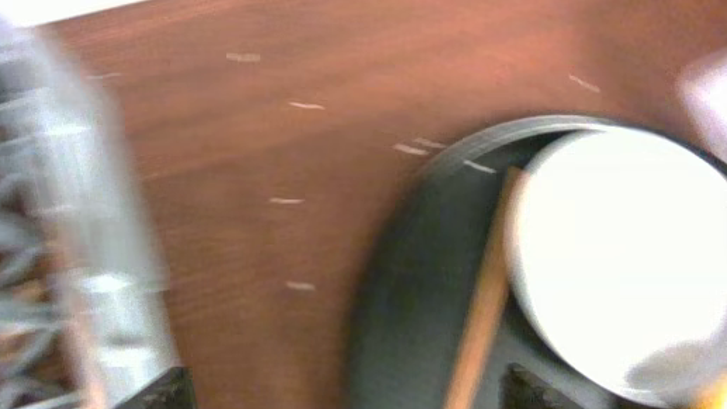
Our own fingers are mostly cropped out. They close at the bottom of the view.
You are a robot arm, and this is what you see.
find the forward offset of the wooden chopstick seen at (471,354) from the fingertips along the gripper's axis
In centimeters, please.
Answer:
17.0 cm.
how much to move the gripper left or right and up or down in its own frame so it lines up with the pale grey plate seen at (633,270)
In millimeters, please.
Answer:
206 mm to the right; 101 mm down.
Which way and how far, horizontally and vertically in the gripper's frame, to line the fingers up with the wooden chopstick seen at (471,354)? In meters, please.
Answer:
0.082 m to the right; 0.142 m down.
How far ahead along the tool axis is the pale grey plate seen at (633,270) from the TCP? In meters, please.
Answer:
0.213 m.
